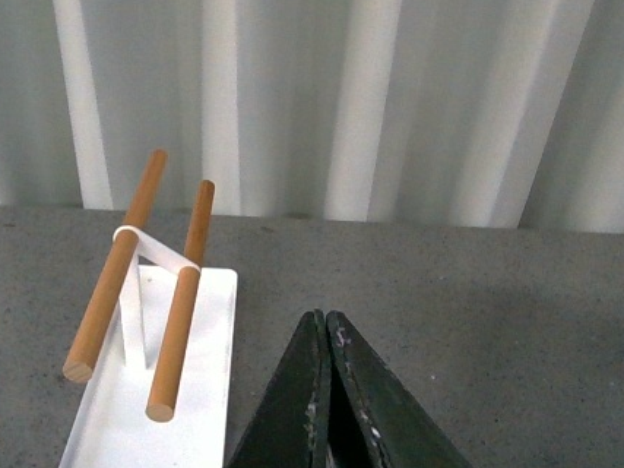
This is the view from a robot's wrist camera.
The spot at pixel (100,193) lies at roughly 65.2 centimetres from the camera.
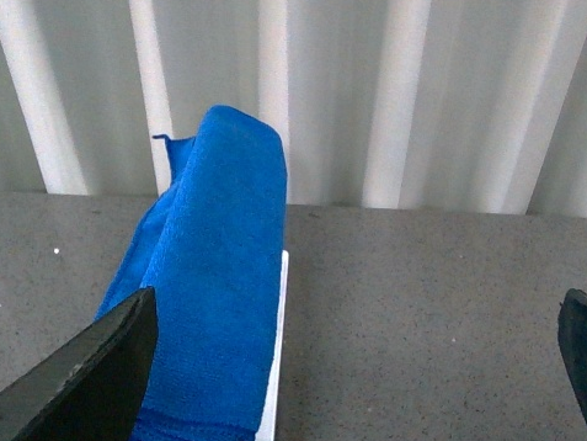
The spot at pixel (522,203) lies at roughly 68.7 centimetres from the camera.
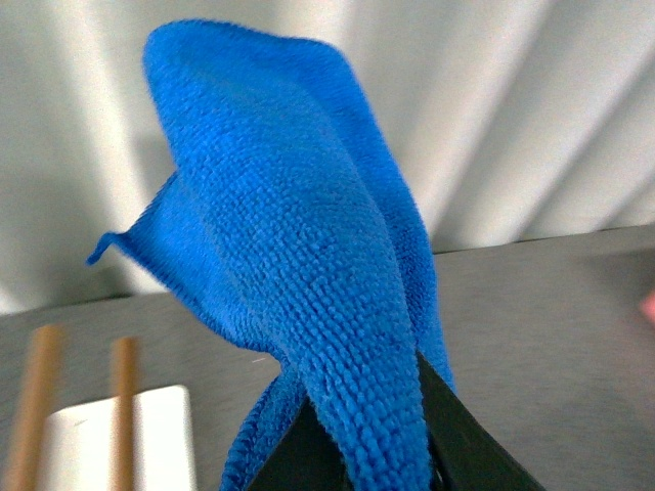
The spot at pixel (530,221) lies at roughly 58.6 centimetres from the camera.
